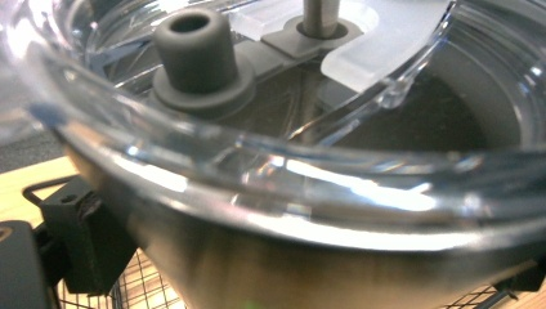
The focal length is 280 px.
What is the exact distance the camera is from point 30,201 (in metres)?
0.264

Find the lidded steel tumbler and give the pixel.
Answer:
(308, 193)
